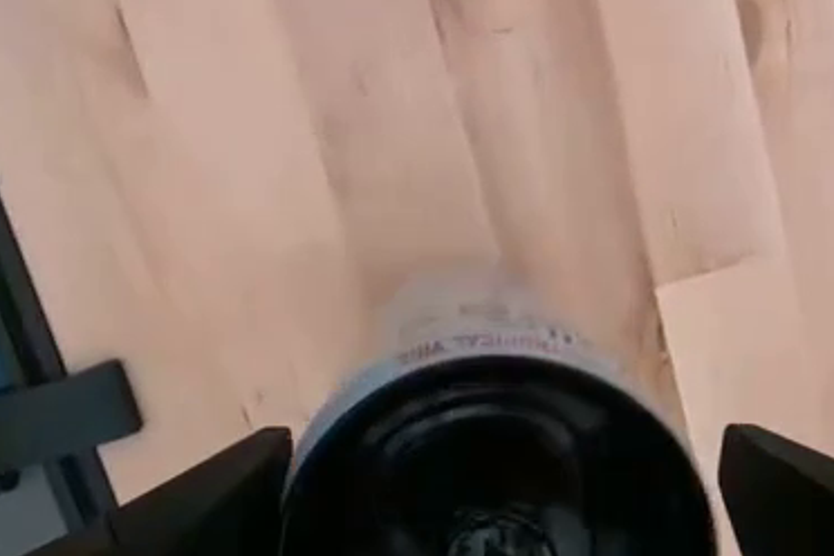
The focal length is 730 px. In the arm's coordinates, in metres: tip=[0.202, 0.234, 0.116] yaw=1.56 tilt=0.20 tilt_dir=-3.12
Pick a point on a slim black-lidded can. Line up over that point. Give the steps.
Slim black-lidded can: at (501, 554)
Where the gripper would land: (516, 450)
Gap right in the picture ≈ -0.003 m
Gap up in the picture ≈ -0.006 m
Picture right, in the arm's axes = (cos(yaw), sin(yaw)) = (cos(1.56), sin(1.56)) = (0.011, 1.000)
Picture up, in the arm's axes = (-sin(yaw), cos(yaw)) = (-1.000, 0.011)
Move = gap right × picture right + gap up × picture up = -0.003 × (0.011, 1.000) + (-0.006) × (-1.000, 0.011) = (0.006, -0.003) m
New position = tip + move = (0.202, 0.234) + (0.006, -0.003) = (0.208, 0.231) m
Length of the move = √(0.006² + (-0.003)²) = 0.007 m
Already lined up (within 0.02 m)? 0.007 < 0.02, so yes
